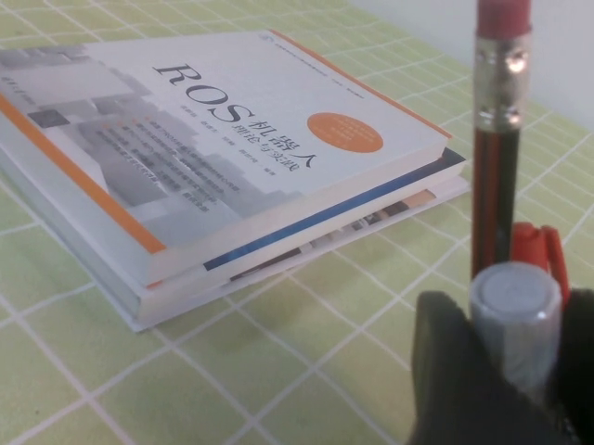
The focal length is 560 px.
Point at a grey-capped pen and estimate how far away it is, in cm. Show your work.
Location: (517, 311)
Endpoints: (478, 333), (560, 333)
Apparent size = 560 - 478 = 82 px
Real size: about 1.3 cm
Distance = focal length * real size / apparent size = 560 * 1.3 / 82 = 8.9 cm
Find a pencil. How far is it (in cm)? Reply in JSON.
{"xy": [498, 139], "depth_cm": 9.1}
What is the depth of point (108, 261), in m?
0.243
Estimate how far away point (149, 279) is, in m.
0.233
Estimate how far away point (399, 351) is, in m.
0.273
